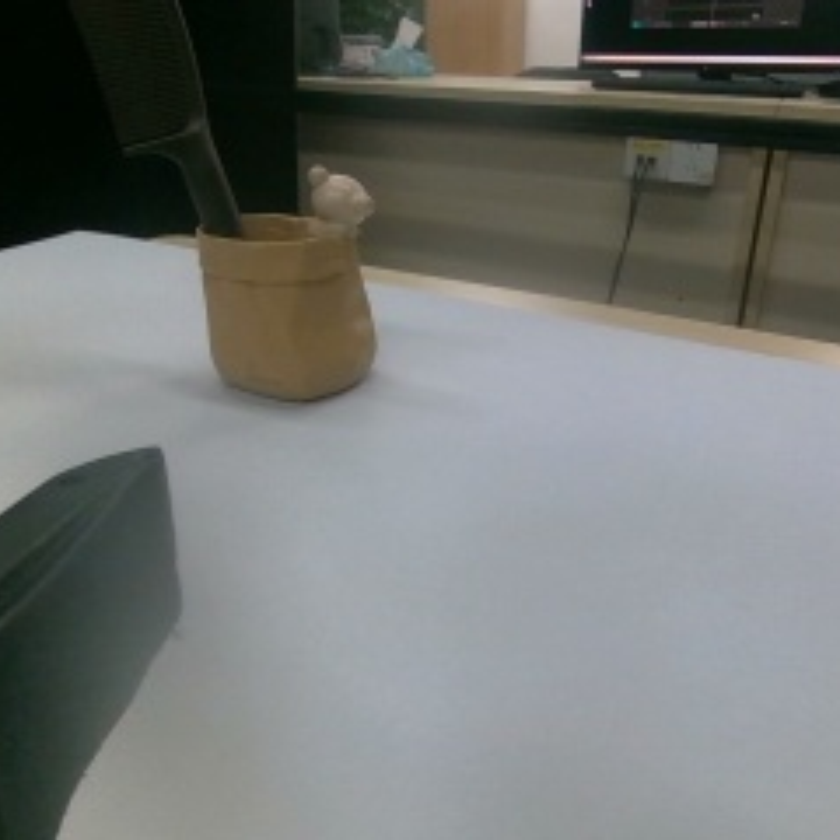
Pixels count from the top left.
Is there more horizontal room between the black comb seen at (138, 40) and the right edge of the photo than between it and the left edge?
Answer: yes
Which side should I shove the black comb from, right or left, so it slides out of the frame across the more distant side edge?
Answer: left
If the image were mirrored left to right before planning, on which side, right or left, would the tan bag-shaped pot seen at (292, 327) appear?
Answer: right
